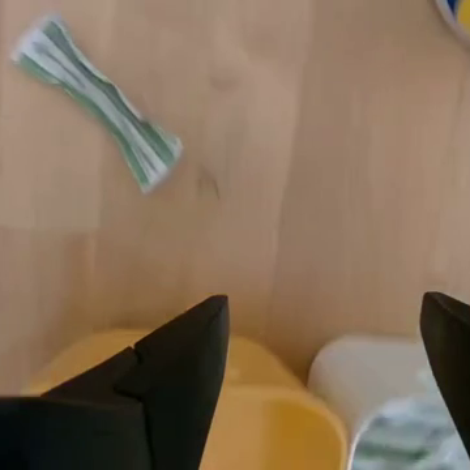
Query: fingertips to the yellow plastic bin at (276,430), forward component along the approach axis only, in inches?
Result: approx. 3.9 inches
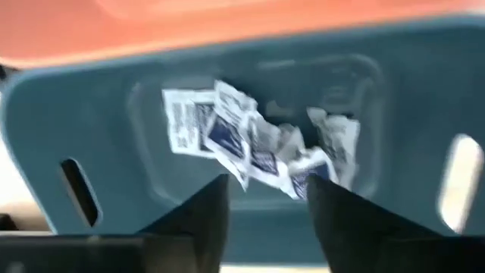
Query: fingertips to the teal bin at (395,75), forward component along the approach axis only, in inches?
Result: approx. 2.0 inches
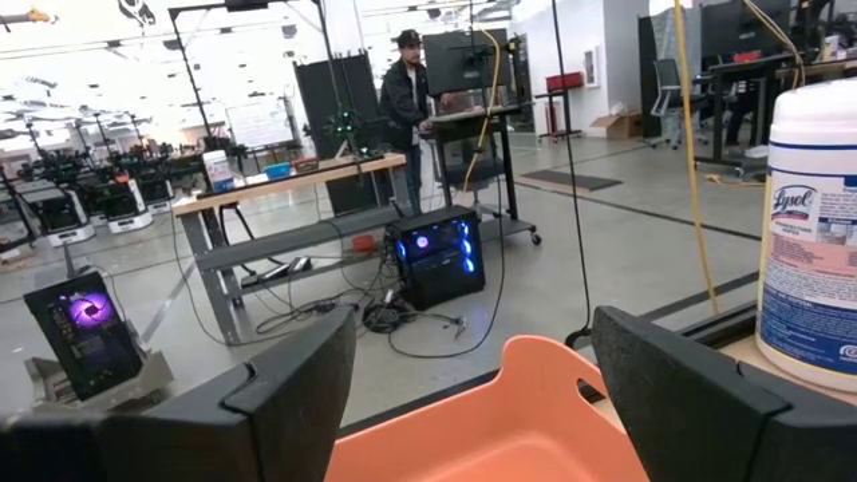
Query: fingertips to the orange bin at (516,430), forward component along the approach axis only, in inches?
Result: approx. 6.3 inches
